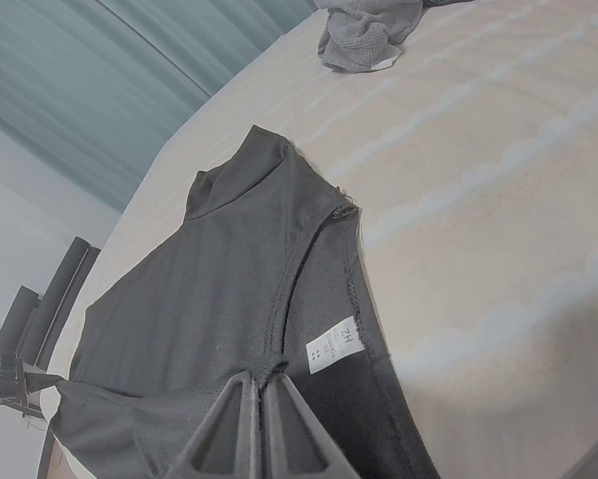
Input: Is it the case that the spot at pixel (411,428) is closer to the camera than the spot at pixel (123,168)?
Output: yes
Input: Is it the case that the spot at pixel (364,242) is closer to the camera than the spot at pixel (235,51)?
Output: yes
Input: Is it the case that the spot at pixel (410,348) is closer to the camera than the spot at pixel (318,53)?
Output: yes
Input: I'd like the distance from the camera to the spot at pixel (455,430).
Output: around 8.1 centimeters
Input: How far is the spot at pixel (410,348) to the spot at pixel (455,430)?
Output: around 4.1 centimeters
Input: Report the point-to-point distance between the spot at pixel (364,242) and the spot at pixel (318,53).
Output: around 39.5 centimeters
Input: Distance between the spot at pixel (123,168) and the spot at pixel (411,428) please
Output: around 239.9 centimeters
